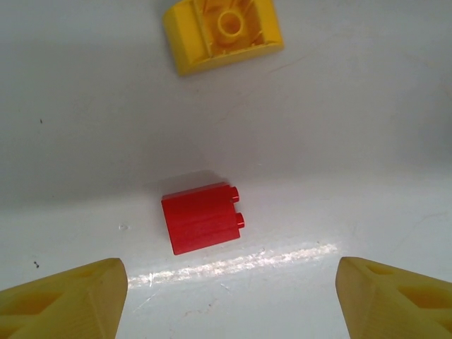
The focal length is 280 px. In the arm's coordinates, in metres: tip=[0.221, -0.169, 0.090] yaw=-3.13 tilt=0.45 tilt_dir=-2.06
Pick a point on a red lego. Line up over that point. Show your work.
Red lego: at (201, 217)
Where the gripper would land: (205, 226)
Gap right in the picture ≈ -0.002 m
Gap up in the picture ≈ 0.005 m
Picture right, in the arm's axes = (cos(yaw), sin(yaw)) = (cos(-3.13), sin(-3.13)) = (-1.000, -0.012)
Picture up, in the arm's axes = (-sin(yaw), cos(yaw)) = (0.012, -1.000)
Move = gap right * picture right + gap up * picture up = -0.002 * (-1.000, -0.012) + 0.005 * (0.012, -1.000) = (0.002, -0.005) m
Goal = tip + move = (0.221, -0.169) + (0.002, -0.005) = (0.223, -0.174) m
Distance to move = sqrt(0.002^2 + (-0.005)^2) = 0.005 m
Lined up before moving (within 0.02 m)? 0.005 < 0.02, so yes
